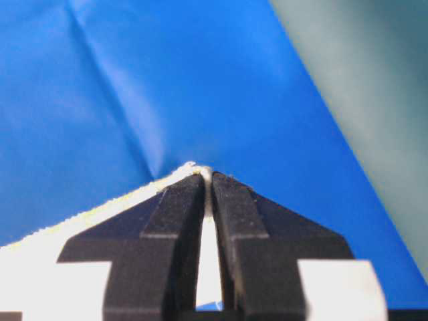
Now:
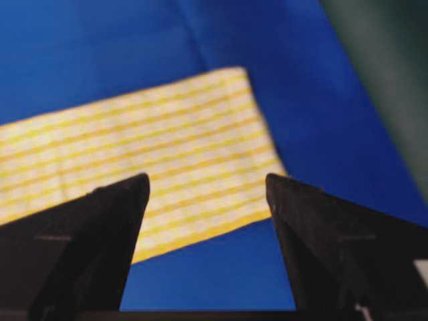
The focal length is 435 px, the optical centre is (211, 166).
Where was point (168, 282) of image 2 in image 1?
out of view
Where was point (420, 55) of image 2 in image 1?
[363, 16]
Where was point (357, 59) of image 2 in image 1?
[284, 28]
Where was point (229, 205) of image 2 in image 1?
hidden
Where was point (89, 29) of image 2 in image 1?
out of view
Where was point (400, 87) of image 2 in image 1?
[340, 64]
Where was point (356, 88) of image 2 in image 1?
[286, 67]
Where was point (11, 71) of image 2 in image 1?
out of view
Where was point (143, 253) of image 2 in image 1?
out of view
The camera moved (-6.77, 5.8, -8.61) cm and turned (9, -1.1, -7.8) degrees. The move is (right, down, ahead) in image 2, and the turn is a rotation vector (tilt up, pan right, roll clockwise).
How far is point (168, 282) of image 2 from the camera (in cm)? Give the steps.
Match in image 1: out of view, so can't triangulate
Depth ≈ 31.5 cm
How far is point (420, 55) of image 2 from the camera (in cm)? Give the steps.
Match in image 1: (363, 16)
Lens distortion: small
Corrected for the turn = (363, 16) rotated by (-9, 1.1, 7.8) degrees = (381, 110)
Disparity in y = 110 − 55 = 55 px
Pixels from centre = 110 − 166 = -56 px
Depth = (focal length × move down − pixels from centre × move ahead) / disparity = (435 × 5.8 − (-56) × (-8.61)) / 55 = (2523 − 482.16) / 55 = 2040.84 / 55 = 37.1 cm
